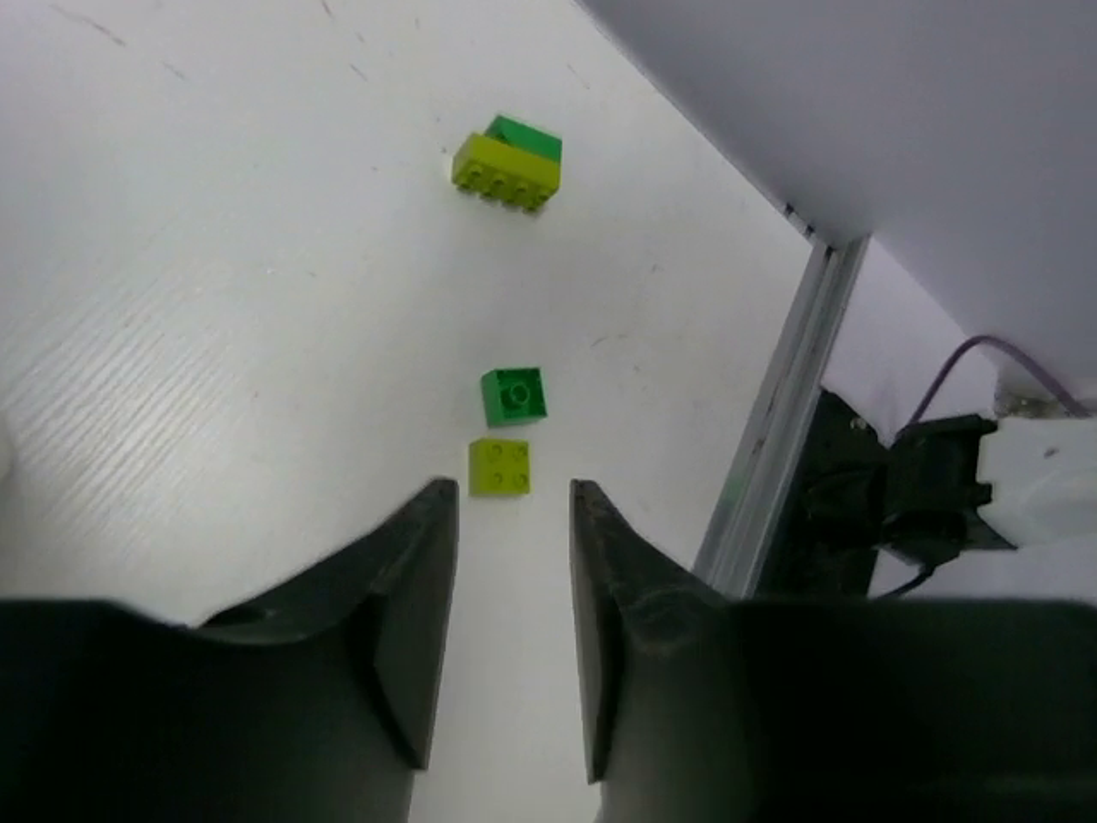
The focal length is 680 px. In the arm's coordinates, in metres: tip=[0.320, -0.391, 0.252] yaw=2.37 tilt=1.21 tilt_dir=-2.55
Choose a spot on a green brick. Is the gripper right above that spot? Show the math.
Green brick: pixel (511, 390)
Going straight down, the gripper lands at: (312, 558)
Offset right in the picture ≈ 0.103 m
Offset up in the picture ≈ 0.101 m
Picture right, in the arm's axes = (cos(yaw), sin(yaw)) = (cos(2.37), sin(2.37)) = (-0.717, 0.697)
Picture up, in the arm's axes = (-sin(yaw), cos(yaw)) = (-0.697, -0.717)
Move = offset right * picture right + offset up * picture up = 0.103 * (-0.717, 0.697) + 0.101 * (-0.697, -0.717) = (-0.144, -0.001) m
New position = tip + move = (0.320, -0.391) + (-0.144, -0.001) = (0.176, -0.392) m
Distance to move = sqrt((-0.144)^2 + (-0.001)^2) = 0.144 m
Lined up (within 0.02 m)? 0.144 >= 0.02, so no
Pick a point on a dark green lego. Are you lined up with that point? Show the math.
Dark green lego: pixel (504, 129)
Going straight down, the gripper lands at: (312, 558)
Offset right in the picture ≈ 0.086 m
Offset up in the picture ≈ 0.268 m
Picture right, in the arm's axes = (cos(yaw), sin(yaw)) = (cos(2.37), sin(2.37)) = (-0.717, 0.697)
Picture up, in the arm's axes = (-sin(yaw), cos(yaw)) = (-0.697, -0.717)
Move = offset right * picture right + offset up * picture up = 0.086 * (-0.717, 0.697) + 0.268 * (-0.697, -0.717) = (-0.248, -0.132) m
New position = tip + move = (0.320, -0.391) + (-0.248, -0.132) = (0.072, -0.523) m
Distance to move = sqrt((-0.248)^2 + (-0.132)^2) = 0.281 m
Lined up (within 0.02 m)? 0.281 >= 0.02, so no
